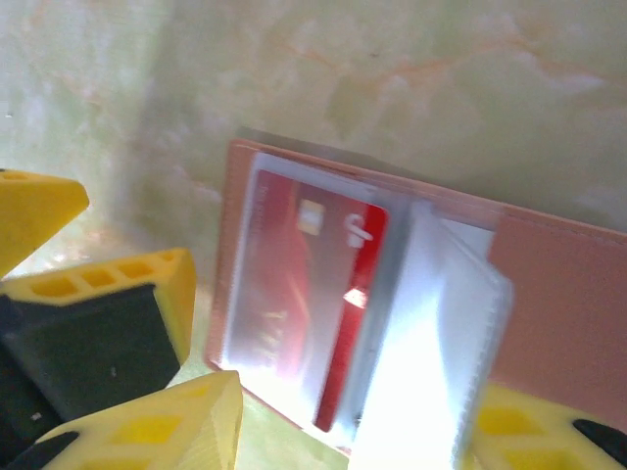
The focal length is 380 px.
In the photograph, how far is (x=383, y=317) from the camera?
0.411 feet

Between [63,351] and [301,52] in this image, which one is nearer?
[63,351]

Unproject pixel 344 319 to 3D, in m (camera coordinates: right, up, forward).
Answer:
(0.010, -0.029, 0.131)

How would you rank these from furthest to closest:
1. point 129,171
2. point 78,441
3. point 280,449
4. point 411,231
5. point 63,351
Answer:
point 129,171
point 280,449
point 411,231
point 63,351
point 78,441

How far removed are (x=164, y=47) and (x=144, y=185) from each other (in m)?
0.067

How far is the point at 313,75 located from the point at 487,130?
62 millimetres

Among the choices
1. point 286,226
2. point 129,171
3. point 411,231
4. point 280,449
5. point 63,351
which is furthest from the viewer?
point 129,171

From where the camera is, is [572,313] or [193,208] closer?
[572,313]

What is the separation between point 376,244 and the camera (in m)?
0.122

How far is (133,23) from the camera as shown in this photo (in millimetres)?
184

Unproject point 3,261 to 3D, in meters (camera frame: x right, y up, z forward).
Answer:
(-0.153, -0.013, 0.185)

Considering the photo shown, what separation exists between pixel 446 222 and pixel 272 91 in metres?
0.081

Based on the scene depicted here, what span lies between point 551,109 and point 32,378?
0.484 ft

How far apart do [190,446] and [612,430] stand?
68 millimetres

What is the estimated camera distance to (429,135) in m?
0.115

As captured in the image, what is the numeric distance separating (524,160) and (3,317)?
13.7 cm

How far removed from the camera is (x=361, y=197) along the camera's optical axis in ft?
0.405

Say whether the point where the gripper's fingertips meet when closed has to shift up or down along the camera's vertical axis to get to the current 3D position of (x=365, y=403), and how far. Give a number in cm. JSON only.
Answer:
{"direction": "down", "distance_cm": 2.2}

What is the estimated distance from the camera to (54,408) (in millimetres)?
101

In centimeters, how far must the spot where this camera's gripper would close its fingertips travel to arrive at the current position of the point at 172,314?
5.6

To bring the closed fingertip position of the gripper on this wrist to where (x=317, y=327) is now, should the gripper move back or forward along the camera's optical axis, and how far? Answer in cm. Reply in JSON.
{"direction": "forward", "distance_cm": 4.4}

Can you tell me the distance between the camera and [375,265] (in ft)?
0.403

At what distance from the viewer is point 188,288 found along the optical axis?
13.9 cm

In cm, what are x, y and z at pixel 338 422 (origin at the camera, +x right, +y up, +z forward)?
(0.8, -6.9, 14.0)

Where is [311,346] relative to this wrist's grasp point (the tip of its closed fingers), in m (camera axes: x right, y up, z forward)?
(-0.004, -0.004, 0.048)

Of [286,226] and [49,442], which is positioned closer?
[49,442]

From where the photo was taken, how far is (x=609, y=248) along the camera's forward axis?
0.308 feet
